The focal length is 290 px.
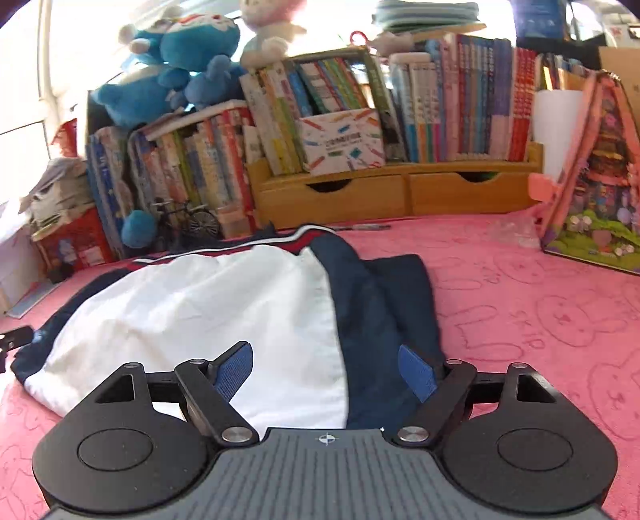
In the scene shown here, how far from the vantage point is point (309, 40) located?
0.411 m

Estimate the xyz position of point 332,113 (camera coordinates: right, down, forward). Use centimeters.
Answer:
(0.8, -24.1, 40.2)

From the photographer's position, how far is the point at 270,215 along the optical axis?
1.600 ft

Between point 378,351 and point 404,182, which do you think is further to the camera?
point 404,182

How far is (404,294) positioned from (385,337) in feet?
0.188

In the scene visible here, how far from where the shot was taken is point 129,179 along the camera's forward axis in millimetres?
484

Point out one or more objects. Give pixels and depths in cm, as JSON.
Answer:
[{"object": "white-and-navy jacket", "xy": [224, 308], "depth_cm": 25.7}, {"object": "pink bench", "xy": [540, 320], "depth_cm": 22.0}]

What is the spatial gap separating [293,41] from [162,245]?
46.2 centimetres

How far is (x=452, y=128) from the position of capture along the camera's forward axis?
0.412 m

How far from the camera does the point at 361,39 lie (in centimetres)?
42.9

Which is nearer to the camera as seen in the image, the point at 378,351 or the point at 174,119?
the point at 378,351

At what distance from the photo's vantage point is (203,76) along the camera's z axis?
0.414 metres

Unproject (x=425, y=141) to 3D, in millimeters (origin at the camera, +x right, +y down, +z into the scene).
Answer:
(155, -211, 422)

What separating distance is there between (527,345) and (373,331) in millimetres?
131

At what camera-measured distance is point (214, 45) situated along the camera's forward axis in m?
0.382

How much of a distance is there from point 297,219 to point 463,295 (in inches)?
11.79

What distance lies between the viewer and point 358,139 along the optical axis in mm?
418

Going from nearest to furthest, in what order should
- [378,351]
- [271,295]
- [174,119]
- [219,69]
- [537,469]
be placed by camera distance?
[537,469], [378,351], [271,295], [219,69], [174,119]
